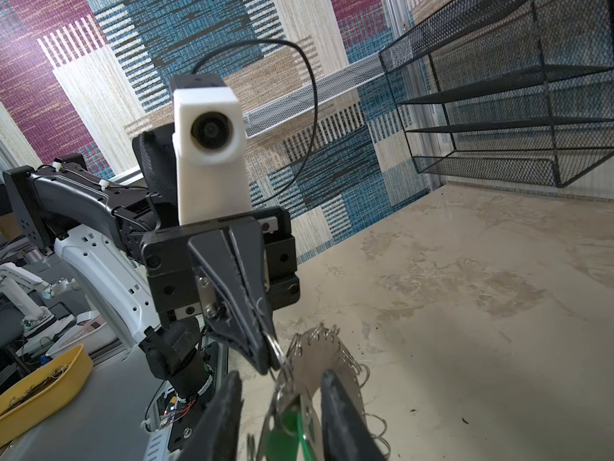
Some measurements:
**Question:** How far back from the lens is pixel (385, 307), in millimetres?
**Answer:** 467 mm, roughly.

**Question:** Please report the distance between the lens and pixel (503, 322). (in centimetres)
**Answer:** That's 36.7 cm.

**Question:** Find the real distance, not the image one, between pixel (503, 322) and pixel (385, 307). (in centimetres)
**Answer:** They're about 15.7 cm apart.

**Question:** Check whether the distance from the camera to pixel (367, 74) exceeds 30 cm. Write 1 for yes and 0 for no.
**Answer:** 1

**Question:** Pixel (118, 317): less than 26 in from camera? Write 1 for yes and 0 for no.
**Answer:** 1

